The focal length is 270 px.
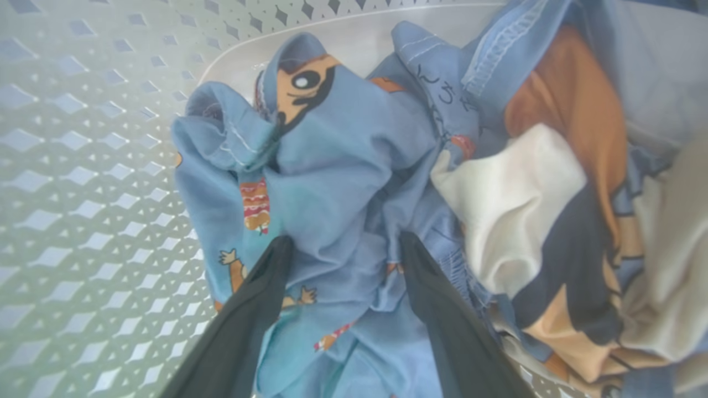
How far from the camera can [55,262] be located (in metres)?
0.102

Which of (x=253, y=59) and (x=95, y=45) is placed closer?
(x=95, y=45)

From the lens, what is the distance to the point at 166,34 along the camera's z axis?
11.5 centimetres

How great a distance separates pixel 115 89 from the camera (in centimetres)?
11.4

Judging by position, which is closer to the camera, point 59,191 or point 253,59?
point 59,191

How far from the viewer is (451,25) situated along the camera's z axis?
13.5 centimetres

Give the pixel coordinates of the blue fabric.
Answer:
(332, 182)

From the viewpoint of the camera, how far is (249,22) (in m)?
0.128

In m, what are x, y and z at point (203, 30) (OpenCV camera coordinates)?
(-0.068, -0.075, 0.123)

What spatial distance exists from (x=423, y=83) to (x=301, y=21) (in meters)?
0.075

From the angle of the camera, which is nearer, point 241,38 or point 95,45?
point 95,45

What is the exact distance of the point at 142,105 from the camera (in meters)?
0.129

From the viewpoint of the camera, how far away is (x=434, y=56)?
100 mm

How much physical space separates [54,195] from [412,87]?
0.476 ft

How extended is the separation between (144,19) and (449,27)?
0.137m

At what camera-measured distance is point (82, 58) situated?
0.315 ft

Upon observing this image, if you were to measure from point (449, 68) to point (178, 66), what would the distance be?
0.126m

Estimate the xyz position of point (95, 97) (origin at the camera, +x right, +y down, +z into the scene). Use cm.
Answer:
(-10.6, -4.0, 10.8)
